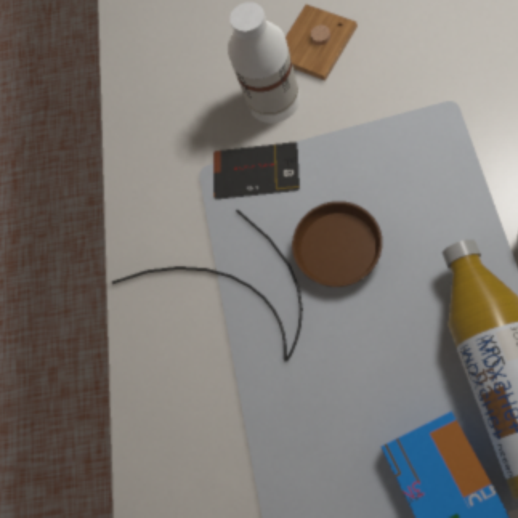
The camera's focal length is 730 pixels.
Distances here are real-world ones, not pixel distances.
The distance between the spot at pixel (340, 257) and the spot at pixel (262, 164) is 128 millimetres.
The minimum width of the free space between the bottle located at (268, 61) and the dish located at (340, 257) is 111 millimetres.
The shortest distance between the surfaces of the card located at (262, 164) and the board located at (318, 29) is 76 millimetres.
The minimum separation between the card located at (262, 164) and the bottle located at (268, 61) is 26 millimetres.
